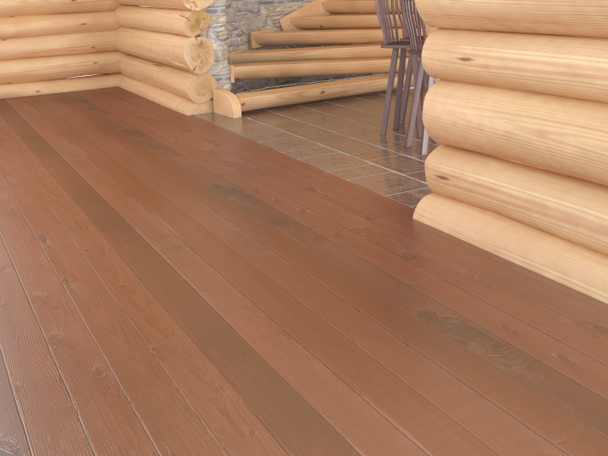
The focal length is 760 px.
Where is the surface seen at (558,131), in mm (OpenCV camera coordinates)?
(1241, -469, 3722)

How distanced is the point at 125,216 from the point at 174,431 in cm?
265

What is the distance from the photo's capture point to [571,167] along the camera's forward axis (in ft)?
12.2

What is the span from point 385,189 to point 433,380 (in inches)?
105

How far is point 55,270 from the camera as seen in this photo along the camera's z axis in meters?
4.22

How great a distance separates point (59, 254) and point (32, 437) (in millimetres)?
1912

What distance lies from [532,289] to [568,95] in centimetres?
97

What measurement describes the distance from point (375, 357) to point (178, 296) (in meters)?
1.15

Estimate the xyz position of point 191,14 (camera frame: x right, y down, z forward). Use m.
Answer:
(-1.26, -2.38, 8.35)

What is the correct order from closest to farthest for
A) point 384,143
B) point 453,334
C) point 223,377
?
point 223,377 < point 453,334 < point 384,143

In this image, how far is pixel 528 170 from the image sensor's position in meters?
4.14

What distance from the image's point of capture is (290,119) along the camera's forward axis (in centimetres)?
817

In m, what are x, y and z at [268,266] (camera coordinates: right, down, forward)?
(-0.20, 0.21, 4.17)

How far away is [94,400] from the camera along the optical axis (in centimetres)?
292

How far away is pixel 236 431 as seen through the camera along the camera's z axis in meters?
2.70

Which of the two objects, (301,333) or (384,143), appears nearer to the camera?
(301,333)

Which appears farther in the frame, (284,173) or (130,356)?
(284,173)

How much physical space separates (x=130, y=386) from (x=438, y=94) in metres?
2.59

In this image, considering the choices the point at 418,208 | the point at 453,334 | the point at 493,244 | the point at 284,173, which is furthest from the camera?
the point at 284,173

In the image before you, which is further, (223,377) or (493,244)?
(493,244)

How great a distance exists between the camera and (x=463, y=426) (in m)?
2.70

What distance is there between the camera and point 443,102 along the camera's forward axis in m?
4.50

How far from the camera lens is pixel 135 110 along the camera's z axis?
9131 mm
